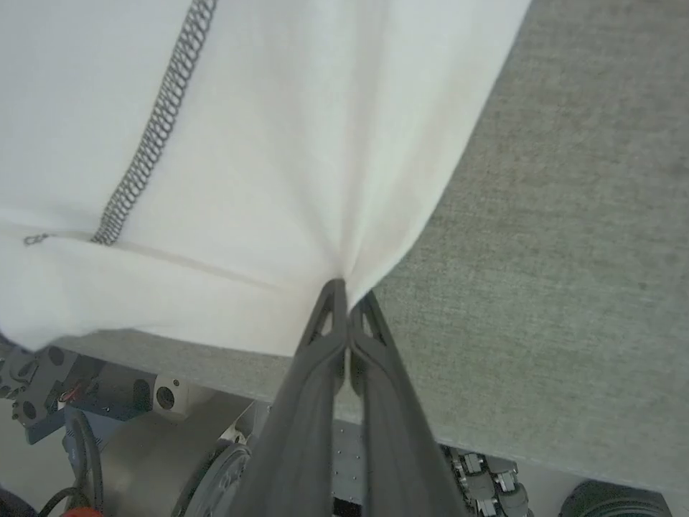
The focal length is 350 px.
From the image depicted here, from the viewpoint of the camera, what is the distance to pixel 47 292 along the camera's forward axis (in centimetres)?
14.4

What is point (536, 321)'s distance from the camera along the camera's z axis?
0.105 metres

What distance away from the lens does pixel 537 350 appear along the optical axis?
10.7 centimetres

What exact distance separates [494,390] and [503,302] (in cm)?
2.8

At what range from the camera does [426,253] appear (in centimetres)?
11.5

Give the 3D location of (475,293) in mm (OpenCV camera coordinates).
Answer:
(39, 10, 106)

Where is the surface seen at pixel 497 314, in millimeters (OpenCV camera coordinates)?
(45, 17, 106)

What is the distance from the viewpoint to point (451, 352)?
0.110 m

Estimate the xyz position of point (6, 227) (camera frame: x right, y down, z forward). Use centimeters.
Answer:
(-14.6, -1.4, 14.4)

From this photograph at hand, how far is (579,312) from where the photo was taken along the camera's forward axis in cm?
10.2

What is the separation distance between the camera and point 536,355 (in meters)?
0.107

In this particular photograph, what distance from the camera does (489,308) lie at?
0.106m

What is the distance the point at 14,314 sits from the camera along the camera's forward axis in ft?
0.478
